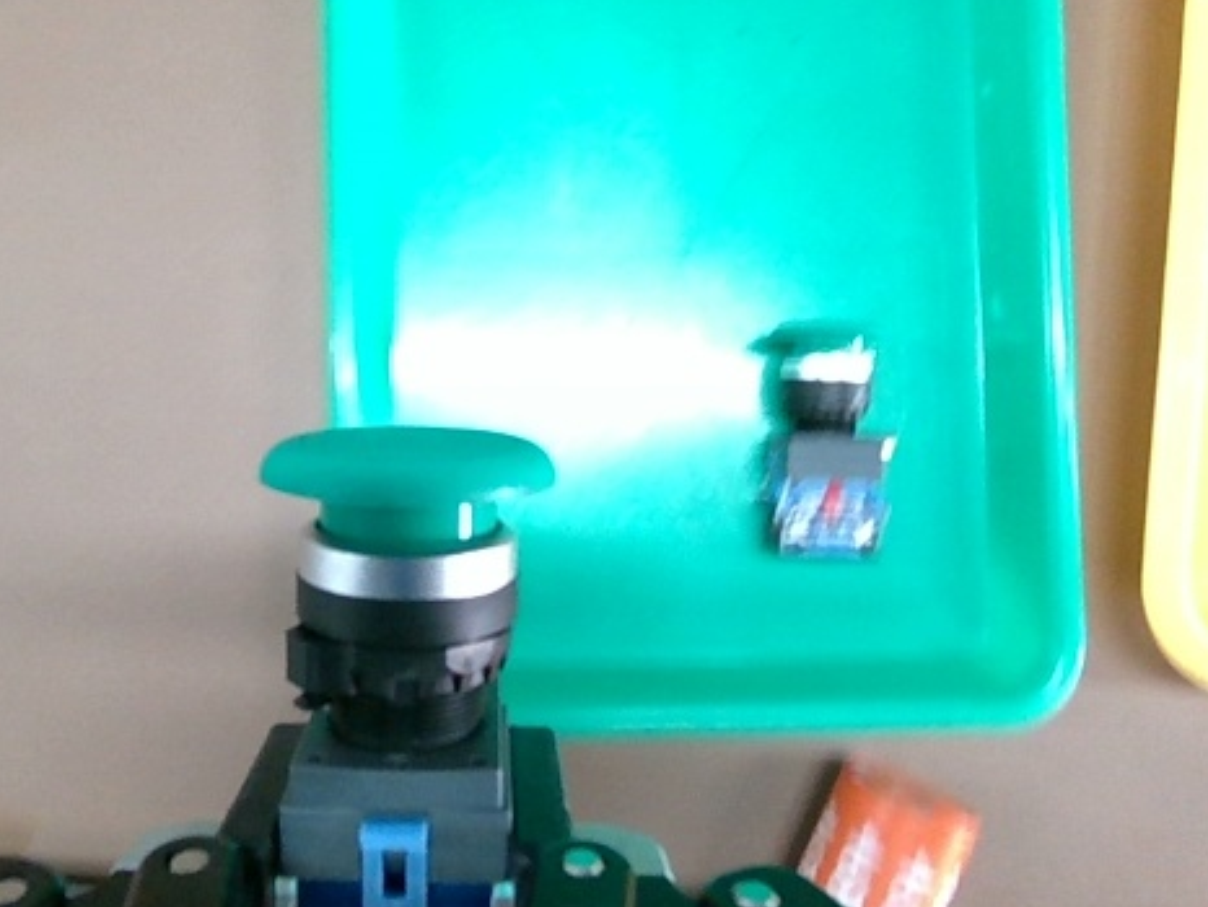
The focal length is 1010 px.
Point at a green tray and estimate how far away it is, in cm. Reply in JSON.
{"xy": [698, 71], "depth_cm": 36.1}
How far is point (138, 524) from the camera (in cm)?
36.3
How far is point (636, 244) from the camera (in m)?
0.36
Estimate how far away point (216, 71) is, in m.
0.36
